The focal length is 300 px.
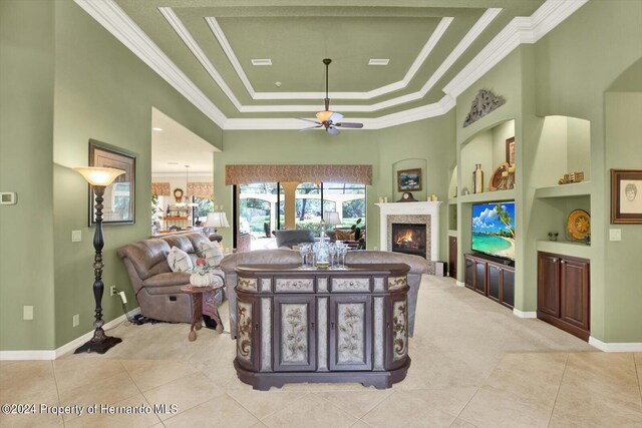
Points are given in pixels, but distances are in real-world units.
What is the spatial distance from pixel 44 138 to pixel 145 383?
239 centimetres

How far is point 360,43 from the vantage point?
4.54 metres

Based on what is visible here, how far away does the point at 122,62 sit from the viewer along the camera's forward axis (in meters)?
3.73

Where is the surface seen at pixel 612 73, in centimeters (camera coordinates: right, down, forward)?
(283, -137, 295)

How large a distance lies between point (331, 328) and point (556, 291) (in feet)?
9.92

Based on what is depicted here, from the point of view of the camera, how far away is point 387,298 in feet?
7.66

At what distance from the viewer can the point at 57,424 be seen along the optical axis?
6.52ft

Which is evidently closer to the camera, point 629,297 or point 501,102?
point 629,297

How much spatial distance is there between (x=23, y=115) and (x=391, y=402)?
4.03 metres

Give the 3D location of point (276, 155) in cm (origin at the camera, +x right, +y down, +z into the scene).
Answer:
(-113, -147, 768)

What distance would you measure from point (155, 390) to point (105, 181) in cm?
198

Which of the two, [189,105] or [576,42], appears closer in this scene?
[576,42]

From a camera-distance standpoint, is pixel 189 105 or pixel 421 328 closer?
pixel 421 328

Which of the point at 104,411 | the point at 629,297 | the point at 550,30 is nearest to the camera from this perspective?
the point at 104,411

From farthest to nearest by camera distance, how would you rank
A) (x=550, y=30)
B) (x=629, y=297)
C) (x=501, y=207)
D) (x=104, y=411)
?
(x=501, y=207)
(x=550, y=30)
(x=629, y=297)
(x=104, y=411)

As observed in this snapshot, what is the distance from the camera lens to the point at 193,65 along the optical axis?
187 inches

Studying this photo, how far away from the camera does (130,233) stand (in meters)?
3.98

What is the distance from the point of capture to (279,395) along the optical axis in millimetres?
2287

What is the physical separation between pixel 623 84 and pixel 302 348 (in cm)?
392

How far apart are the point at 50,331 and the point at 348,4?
4411mm

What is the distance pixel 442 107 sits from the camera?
6629 millimetres

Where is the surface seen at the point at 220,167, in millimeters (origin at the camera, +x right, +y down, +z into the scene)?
(-2574, -1178, 7746)

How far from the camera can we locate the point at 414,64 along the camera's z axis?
5188mm
